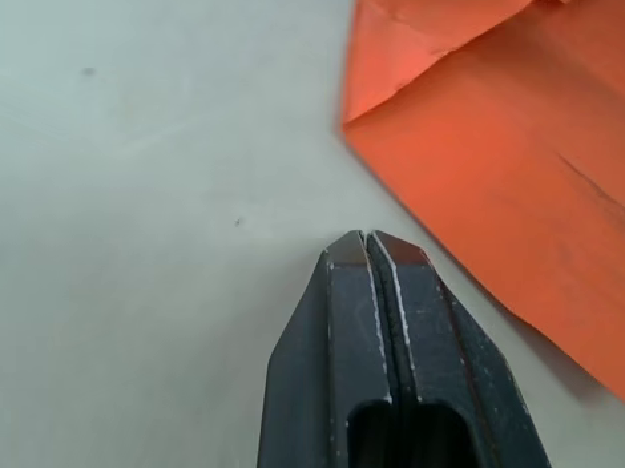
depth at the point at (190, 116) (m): 0.12
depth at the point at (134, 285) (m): 0.10
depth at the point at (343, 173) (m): 0.12
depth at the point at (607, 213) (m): 0.11
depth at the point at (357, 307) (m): 0.07
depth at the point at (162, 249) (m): 0.10
